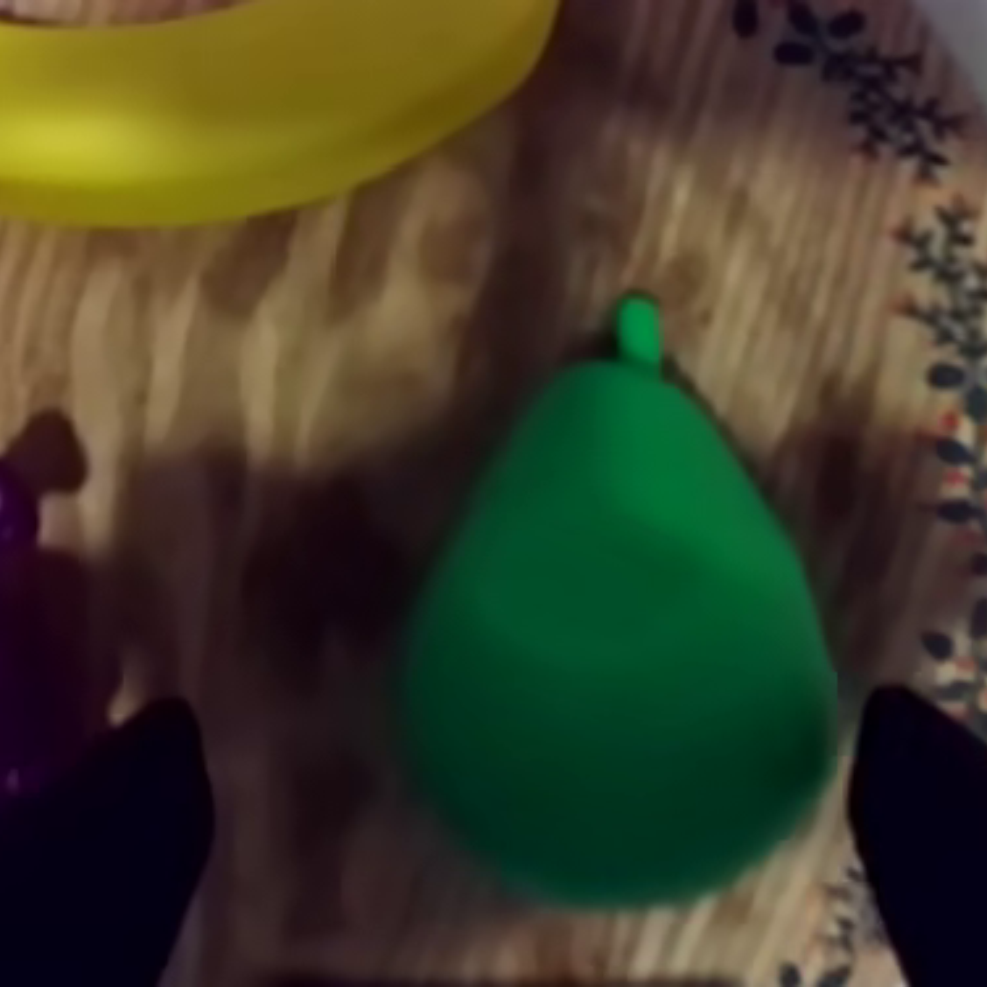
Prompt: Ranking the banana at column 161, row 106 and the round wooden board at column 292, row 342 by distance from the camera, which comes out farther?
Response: The round wooden board.

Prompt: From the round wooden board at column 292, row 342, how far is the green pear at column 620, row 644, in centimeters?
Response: 7.9 cm.

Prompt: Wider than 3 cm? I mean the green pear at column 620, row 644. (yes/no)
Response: Yes.

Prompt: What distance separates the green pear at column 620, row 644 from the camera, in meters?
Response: 0.128 m.

